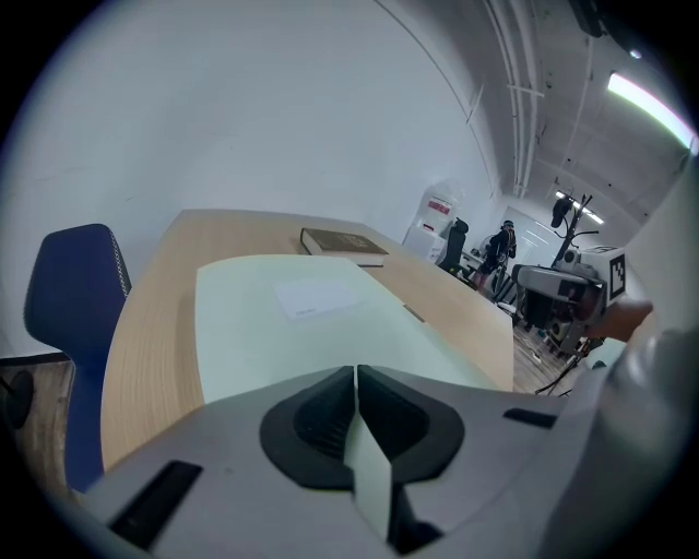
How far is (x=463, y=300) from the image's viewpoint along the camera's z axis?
0.51 m

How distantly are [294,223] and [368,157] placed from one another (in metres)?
0.61

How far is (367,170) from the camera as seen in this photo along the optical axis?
875mm

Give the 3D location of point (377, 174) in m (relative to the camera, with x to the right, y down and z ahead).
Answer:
(0.157, -0.685, 0.927)

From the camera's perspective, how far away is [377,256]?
473mm

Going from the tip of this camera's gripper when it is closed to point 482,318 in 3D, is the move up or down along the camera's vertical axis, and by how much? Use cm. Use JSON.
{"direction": "down", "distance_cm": 6.3}

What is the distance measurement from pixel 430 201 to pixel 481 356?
4.619ft

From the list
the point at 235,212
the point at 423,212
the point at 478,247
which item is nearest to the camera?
the point at 235,212

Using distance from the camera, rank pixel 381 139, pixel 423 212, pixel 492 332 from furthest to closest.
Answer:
pixel 423 212 → pixel 381 139 → pixel 492 332

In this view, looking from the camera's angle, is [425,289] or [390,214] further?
[390,214]

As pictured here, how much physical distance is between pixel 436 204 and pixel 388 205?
19.36 inches

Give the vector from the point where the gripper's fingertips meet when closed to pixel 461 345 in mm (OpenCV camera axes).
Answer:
(223, 81, 190)

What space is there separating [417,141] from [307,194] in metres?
0.93

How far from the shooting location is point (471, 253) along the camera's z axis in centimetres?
244.2

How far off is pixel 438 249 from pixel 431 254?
0.12 m

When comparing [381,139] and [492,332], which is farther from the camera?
[381,139]

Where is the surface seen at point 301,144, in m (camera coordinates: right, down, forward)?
(-0.226, -0.617, 0.594)

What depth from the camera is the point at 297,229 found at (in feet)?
1.90

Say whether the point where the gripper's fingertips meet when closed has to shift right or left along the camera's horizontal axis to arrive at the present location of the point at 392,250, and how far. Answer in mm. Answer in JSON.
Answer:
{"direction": "right", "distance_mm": 176}

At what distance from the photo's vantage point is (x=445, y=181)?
3.918 ft

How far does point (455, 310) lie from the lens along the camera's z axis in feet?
1.40

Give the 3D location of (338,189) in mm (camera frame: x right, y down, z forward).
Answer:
(-80, -515, 840)

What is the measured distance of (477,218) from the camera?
2760 mm

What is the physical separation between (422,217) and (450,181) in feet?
1.34

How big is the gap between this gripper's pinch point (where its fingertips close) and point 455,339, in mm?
307

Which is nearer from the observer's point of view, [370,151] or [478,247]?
[370,151]

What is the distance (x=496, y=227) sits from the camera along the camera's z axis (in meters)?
3.81
